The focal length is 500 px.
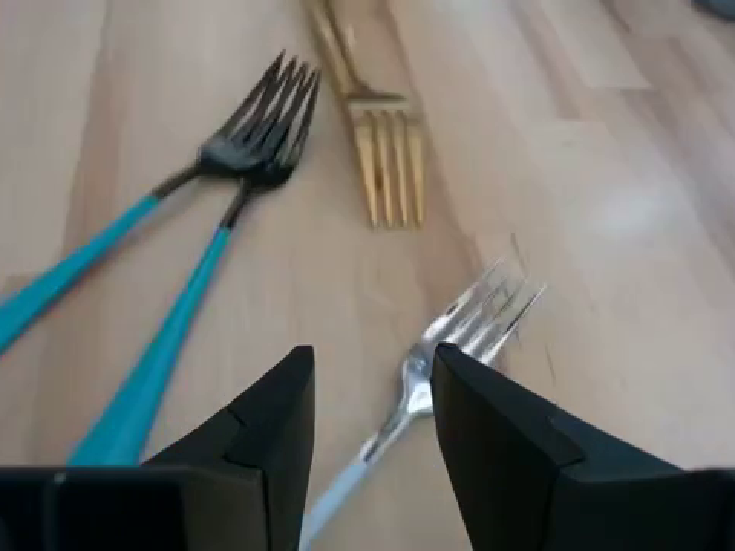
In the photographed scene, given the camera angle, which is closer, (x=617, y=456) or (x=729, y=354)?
(x=617, y=456)

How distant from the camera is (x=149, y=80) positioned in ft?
0.65

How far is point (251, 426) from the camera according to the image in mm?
66

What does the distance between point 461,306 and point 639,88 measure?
7.13 inches

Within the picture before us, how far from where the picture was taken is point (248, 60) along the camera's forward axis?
21.5 centimetres

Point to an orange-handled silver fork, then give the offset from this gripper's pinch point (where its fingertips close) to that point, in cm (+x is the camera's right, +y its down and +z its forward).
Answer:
(486, 312), offset (3.7, -0.6, 6.2)

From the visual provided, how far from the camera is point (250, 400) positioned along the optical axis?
75 mm

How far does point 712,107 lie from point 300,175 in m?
0.23

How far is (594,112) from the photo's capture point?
9.72 inches

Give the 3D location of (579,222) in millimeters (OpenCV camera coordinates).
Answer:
(84, -21, 204)

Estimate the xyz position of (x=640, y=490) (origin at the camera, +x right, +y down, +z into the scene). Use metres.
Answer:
(0.026, 0.020, 0.048)

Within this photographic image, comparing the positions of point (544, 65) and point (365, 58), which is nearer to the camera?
point (365, 58)

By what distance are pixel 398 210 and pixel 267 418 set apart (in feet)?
0.42

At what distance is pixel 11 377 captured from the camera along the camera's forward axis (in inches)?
4.99

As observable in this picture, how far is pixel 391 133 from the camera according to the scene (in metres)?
0.19

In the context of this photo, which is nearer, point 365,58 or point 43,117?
point 43,117

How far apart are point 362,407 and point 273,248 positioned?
6.1 centimetres

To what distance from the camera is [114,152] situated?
174mm
